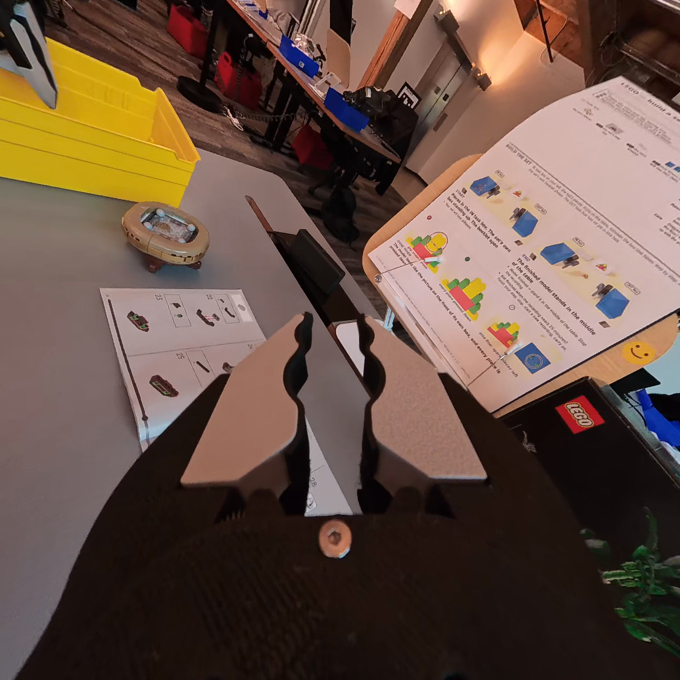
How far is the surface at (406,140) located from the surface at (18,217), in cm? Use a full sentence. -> The distance from the surface at (406,140) to the surface at (18,217) is 301.2cm.
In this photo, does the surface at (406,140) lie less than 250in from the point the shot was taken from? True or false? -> True.
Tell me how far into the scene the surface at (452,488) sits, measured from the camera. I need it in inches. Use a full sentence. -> The camera is separated from the surface at (452,488) by 2.4in.
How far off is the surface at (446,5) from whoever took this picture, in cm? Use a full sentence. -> From where the picture was taken, the surface at (446,5) is about 443.0cm away.
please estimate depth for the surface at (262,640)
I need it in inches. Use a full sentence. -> The camera sees the surface at (262,640) at a depth of 1.6in.
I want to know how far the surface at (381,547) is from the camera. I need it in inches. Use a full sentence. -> From the lens, the surface at (381,547) is about 1.9in away.
